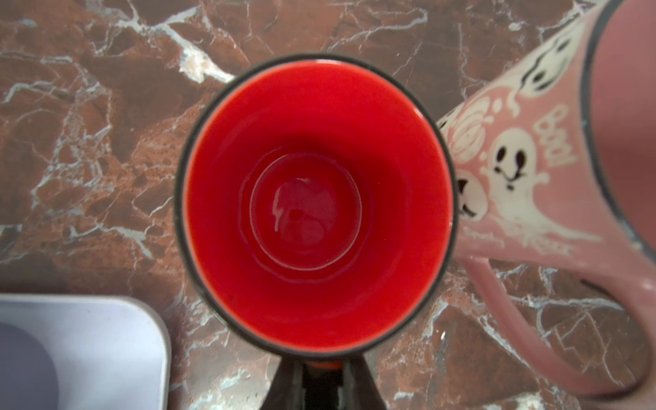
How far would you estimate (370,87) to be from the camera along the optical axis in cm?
7.9

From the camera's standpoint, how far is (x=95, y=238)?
0.483ft

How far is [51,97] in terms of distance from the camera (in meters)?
0.151

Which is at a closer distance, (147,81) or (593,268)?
(593,268)

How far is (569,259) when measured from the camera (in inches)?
3.05

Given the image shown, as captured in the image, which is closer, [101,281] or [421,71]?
[101,281]

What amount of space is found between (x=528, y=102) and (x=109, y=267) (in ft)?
0.733

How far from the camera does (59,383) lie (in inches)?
5.35

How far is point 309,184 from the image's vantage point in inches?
5.45

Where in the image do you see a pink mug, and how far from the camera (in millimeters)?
(514, 170), 77 millimeters

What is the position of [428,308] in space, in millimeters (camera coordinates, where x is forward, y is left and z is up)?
(172, -81, -71)

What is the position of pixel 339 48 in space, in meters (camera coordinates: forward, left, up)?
(0.179, -0.016, 0.115)

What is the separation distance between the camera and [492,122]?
3.39 inches

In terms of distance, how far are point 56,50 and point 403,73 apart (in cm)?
24.3

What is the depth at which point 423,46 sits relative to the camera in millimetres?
188

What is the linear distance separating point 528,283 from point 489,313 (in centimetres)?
4.1

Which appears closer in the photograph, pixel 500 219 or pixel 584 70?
pixel 584 70
